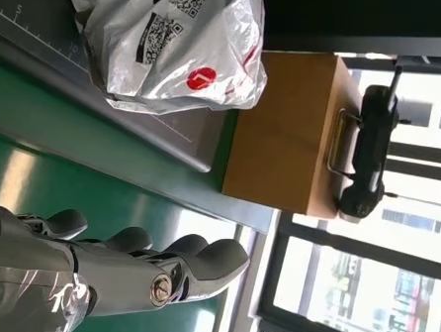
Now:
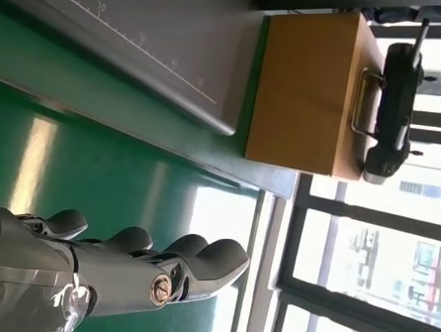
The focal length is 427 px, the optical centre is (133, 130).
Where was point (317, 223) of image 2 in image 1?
[299, 251]
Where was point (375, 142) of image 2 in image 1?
[350, 182]
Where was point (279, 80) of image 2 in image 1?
[257, 117]
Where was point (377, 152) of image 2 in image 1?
[352, 192]
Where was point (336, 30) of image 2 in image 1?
[314, 70]
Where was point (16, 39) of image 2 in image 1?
out of view
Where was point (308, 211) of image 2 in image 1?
[291, 239]
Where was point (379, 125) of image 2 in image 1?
[355, 165]
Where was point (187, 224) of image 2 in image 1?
hidden
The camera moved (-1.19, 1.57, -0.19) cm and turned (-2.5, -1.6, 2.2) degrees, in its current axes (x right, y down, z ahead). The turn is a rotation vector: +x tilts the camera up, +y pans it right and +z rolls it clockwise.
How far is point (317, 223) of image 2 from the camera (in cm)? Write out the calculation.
In image 1: (299, 251)
Lens distortion: small
Corrected for the turn = (299, 251) rotated by (2.5, 1.6, -2.2) degrees = (315, 226)
Disparity in y = 226 - 223 = 3 px, too small to triangulate
Depth by eye ≈ 257.6 cm
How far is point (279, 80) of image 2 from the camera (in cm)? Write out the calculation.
In image 1: (257, 117)
Lens distortion: small
Corrected for the turn = (257, 117) rotated by (2.5, 1.6, -2.2) degrees = (269, 93)
Disparity in y = 93 - 80 = 13 px
Pixels from centre = 93 - 130 = -37 px
Depth = (focal length × move down - pixels from centre × move ahead) / disparity = (427 × 1.57 - (-37) × (-0.19)) / 13 = (670.39 - 7.03) / 13 = 663.36 / 13 = 51.0 cm
